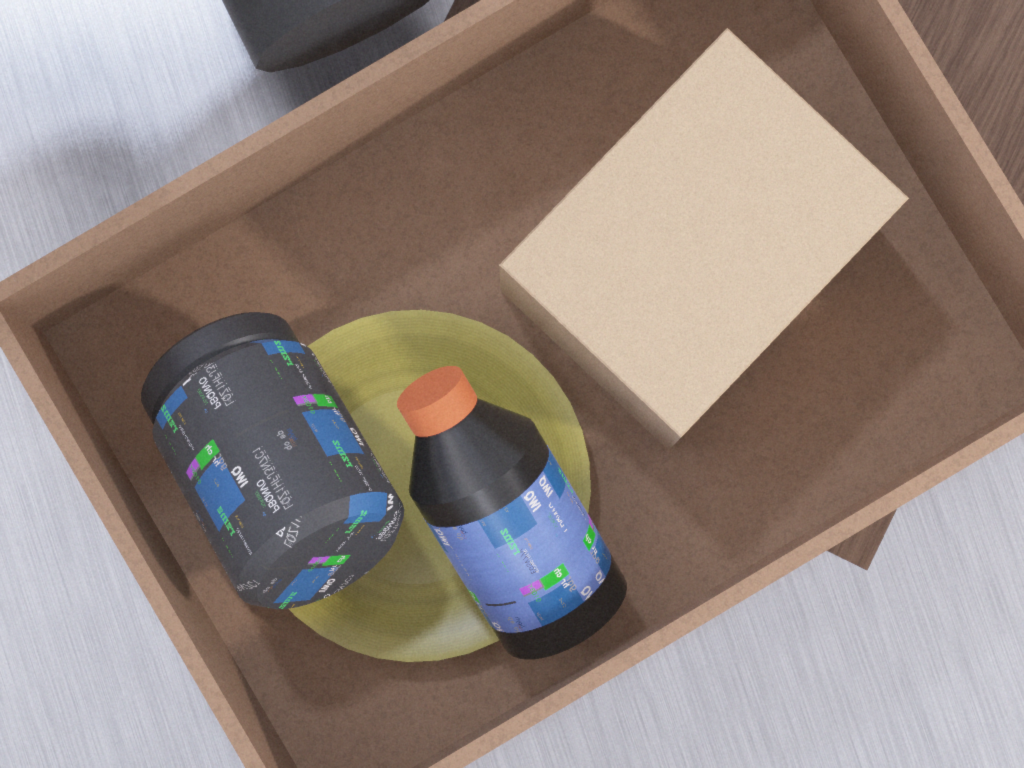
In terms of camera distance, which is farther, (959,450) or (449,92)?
(449,92)

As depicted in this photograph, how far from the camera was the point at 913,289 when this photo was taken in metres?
1.26

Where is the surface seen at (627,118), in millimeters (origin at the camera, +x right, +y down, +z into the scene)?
(51, -117, 1271)

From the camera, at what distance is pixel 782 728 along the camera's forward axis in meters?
1.25

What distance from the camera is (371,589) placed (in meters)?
1.25

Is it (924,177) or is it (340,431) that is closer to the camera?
(340,431)

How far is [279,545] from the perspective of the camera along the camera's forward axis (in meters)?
1.14

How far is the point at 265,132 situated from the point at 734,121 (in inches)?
7.51

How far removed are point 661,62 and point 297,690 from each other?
1.047 ft

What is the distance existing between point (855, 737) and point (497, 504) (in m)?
0.21

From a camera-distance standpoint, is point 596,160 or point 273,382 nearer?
point 273,382

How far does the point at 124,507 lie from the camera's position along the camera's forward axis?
1177 mm

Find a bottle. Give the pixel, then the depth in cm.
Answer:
(507, 518), 115.8 cm

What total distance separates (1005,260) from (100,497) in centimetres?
38.6

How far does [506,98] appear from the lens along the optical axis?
1272 mm

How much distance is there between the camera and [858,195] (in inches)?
46.13

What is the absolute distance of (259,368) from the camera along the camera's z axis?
3.851ft

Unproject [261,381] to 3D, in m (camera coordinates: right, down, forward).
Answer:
(-0.102, -0.001, 1.170)
